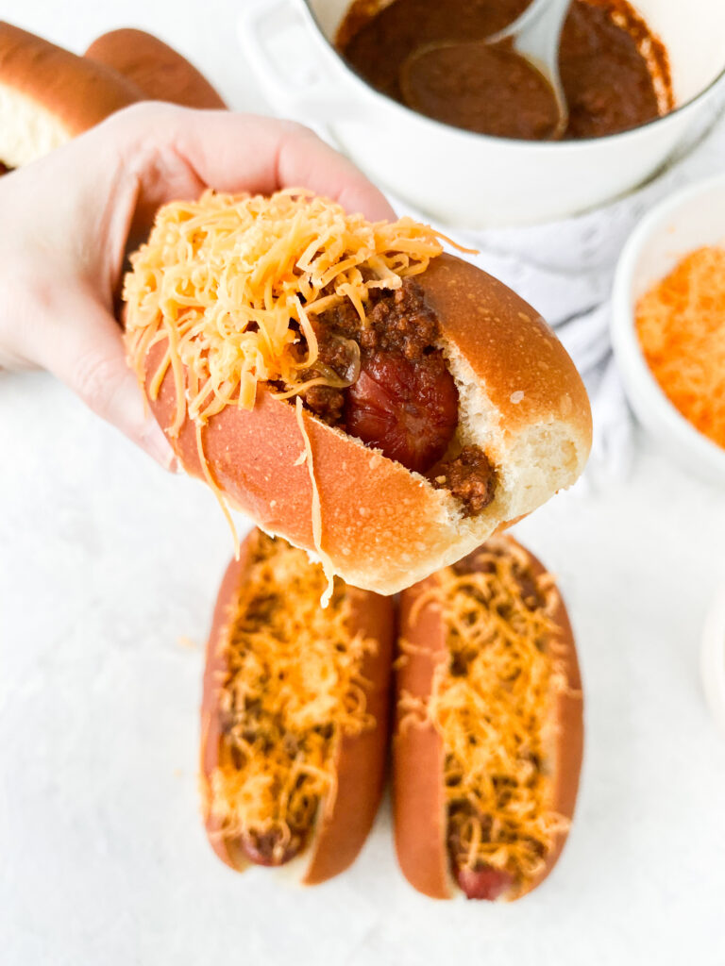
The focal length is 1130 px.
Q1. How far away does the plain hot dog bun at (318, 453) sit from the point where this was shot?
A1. 24.1 centimetres

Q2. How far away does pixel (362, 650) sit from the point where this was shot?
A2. 34.2 centimetres

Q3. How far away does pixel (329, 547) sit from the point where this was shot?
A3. 24.6 centimetres

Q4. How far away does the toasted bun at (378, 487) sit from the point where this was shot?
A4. 23.9 centimetres

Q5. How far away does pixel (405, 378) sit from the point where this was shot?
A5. 24.1 centimetres

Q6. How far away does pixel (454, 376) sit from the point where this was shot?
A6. 24.7 centimetres

